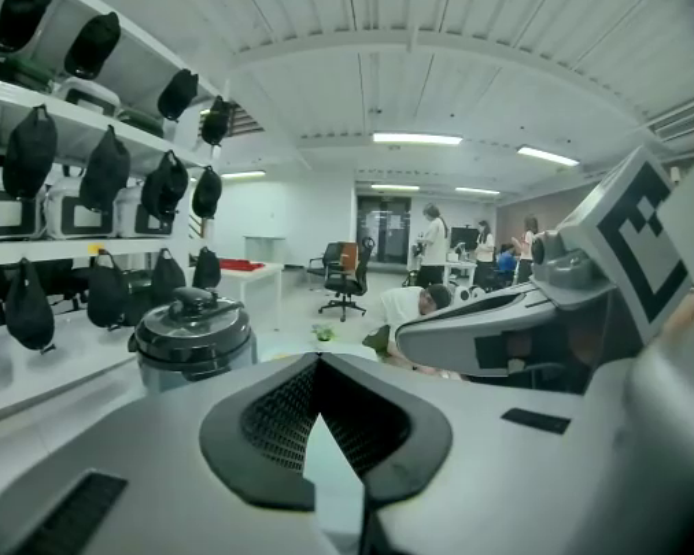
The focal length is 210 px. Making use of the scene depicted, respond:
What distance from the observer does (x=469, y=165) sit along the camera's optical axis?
12.624 ft

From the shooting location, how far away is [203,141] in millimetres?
830

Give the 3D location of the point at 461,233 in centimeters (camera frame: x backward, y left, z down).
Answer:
(-471.6, -277.9, -99.1)

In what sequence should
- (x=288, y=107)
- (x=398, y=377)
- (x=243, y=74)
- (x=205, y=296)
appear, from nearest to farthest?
1. (x=398, y=377)
2. (x=205, y=296)
3. (x=243, y=74)
4. (x=288, y=107)

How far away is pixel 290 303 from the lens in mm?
3259

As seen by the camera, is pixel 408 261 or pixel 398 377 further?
pixel 408 261

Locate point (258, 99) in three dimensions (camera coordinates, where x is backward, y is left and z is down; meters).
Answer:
(-1.859, 1.039, -2.206)

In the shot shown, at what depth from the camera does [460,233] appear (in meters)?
4.73

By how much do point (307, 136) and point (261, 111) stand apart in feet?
4.02

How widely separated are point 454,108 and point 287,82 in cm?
219.2

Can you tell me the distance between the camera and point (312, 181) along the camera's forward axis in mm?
4454

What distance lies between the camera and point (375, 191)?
194.09 inches

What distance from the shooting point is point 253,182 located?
4403 mm

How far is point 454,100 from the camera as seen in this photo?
1964mm

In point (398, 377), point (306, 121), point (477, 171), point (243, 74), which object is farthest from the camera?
point (477, 171)

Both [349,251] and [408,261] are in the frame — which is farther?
[408,261]

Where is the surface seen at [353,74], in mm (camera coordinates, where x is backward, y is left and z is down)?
(-1646, -150, -2178)

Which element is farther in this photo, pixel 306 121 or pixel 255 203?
pixel 255 203

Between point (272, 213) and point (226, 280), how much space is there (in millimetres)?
3544

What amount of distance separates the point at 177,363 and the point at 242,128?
470.1 cm

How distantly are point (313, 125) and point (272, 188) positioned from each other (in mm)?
2132

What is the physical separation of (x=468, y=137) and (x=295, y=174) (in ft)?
12.04

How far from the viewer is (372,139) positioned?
312.1 cm
